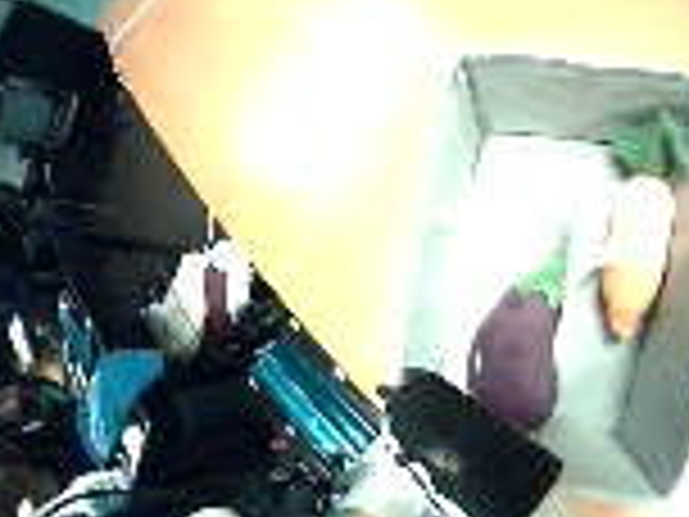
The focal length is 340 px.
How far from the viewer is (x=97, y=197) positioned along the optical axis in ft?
10.201

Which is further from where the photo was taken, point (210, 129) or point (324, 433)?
point (210, 129)

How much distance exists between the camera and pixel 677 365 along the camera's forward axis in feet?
0.601

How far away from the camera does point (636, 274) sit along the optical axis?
244 mm

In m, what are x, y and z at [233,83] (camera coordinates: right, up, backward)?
(-0.243, 0.378, -0.681)

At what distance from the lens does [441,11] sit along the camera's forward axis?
472 mm

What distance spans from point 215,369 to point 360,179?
109.9 cm

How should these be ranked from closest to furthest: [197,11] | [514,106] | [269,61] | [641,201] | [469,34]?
[641,201]
[514,106]
[469,34]
[269,61]
[197,11]

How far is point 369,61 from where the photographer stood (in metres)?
0.521

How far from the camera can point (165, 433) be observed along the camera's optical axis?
55.5 cm

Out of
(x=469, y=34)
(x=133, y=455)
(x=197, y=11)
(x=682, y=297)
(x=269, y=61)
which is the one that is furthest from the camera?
(x=197, y=11)

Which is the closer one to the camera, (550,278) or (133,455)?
(550,278)

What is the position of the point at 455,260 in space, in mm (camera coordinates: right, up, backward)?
(120, -1, -356)

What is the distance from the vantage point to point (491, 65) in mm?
262

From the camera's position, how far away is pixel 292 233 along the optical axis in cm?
53.3

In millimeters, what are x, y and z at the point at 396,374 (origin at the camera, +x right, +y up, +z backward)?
(39, -89, -248)

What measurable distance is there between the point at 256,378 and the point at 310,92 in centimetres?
51.6

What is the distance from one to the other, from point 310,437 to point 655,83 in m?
0.636

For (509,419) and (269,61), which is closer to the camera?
(509,419)

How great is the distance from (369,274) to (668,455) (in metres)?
0.389

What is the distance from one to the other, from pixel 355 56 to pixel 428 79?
14.8cm

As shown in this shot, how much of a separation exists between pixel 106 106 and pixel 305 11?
4.131 m

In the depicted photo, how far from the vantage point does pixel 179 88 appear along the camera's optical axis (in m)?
0.801
